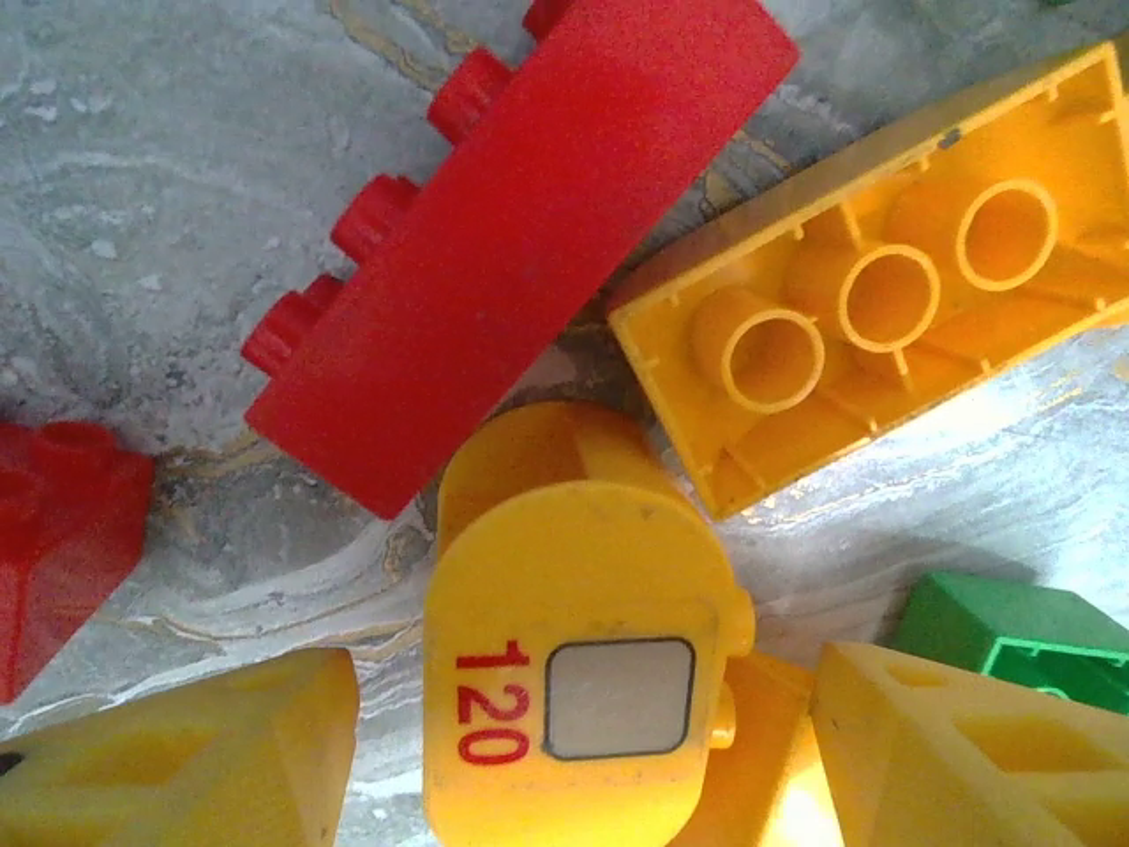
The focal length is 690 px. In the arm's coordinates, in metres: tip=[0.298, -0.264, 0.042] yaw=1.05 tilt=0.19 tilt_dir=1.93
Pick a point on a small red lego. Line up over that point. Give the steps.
Small red lego: at (73, 489)
Spot straight below the gripper: (582, 684)
Offset right in the picture ≈ -0.063 m
Offset up in the picture ≈ 0.028 m
Picture right, in the arm's axes = (cos(yaw), sin(yaw)) = (cos(1.05), sin(1.05)) = (0.498, 0.867)
Picture up, in the arm's axes = (-sin(yaw), cos(yaw)) = (-0.867, 0.498)
Move = offset right × picture right + offset up × picture up = -0.063 × (0.498, 0.867) + 0.028 × (-0.867, 0.498) = (-0.056, -0.041) m
Goal = tip + move = (0.298, -0.264) + (-0.056, -0.041) = (0.242, -0.305) m
Length of the move = √((-0.056)² + (-0.041)²) = 0.069 m
Lined up already (within 0.02 m)? 0.069 ≥ 0.02, so no
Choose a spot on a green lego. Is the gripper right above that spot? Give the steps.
Green lego: at (1036, 636)
Spot straight below the gripper: (582, 684)
Offset right in the picture ≈ 0.072 m
Offset up in the picture ≈ -0.003 m
Picture right, in the arm's axes = (cos(yaw), sin(yaw)) = (cos(1.05), sin(1.05)) = (0.498, 0.867)
Picture up, in the arm's axes = (-sin(yaw), cos(yaw)) = (-0.867, 0.498)
Move = offset right × picture right + offset up × picture up = 0.072 × (0.498, 0.867) + (-0.003) × (-0.867, 0.498) = (0.038, 0.061) m
Goal = tip + move = (0.298, -0.264) + (0.038, 0.061) = (0.336, -0.203) m
Length of the move = √(0.038² + 0.061²) = 0.072 m
Lined up (within 0.02 m)? 0.072 ≥ 0.02, so no
